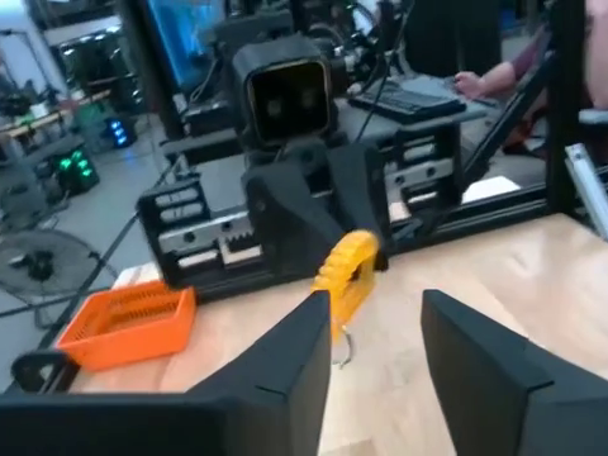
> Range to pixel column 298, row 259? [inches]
roughly 8.4 in
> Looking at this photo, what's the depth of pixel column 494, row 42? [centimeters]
roughly 345.4 cm
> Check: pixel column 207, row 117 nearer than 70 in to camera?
yes
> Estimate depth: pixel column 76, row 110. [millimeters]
roughly 4738 mm
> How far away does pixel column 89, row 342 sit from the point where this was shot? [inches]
roughly 20.0 in
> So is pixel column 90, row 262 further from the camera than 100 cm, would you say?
yes
